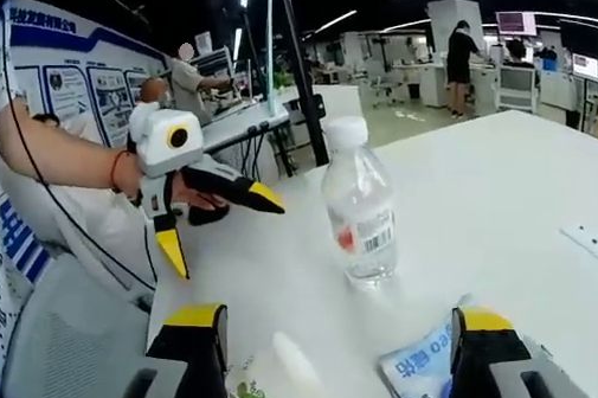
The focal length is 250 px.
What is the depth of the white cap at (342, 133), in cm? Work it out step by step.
Physical size ~ 3.0 cm
Endpoints: (327, 135), (367, 130)
Apparent size = sqrt((367 - 327)**2 + (135 - 130)**2) = 40 px
Depth = focal length * physical size / apparent size = 250 * 3.0 / 40 = 18.8 cm
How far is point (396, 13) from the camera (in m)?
4.325
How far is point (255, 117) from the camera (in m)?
0.481
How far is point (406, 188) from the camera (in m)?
0.421
